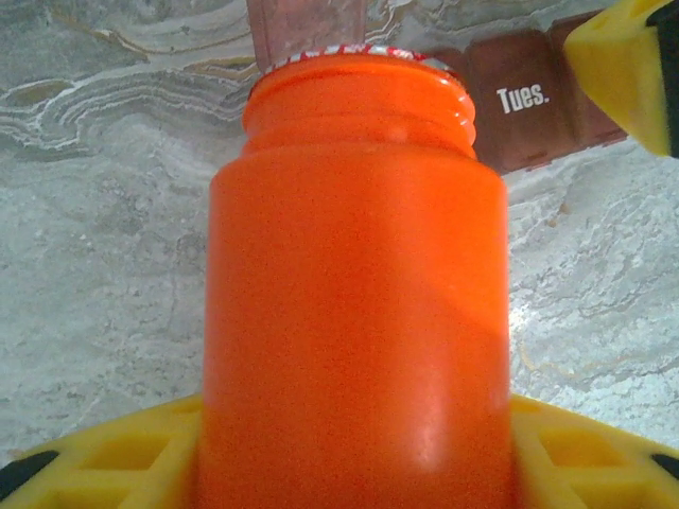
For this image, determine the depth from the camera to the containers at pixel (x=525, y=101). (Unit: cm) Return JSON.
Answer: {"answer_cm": 12.0}
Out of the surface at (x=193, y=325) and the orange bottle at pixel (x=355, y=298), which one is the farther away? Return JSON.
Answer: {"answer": "surface at (x=193, y=325)"}
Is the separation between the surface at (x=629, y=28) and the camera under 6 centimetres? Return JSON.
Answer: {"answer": false}
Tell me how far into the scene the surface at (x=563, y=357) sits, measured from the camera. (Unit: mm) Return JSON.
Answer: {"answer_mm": 150}
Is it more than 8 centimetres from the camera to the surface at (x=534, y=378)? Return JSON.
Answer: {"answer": true}
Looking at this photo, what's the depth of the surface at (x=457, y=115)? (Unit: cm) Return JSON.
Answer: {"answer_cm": 7.1}
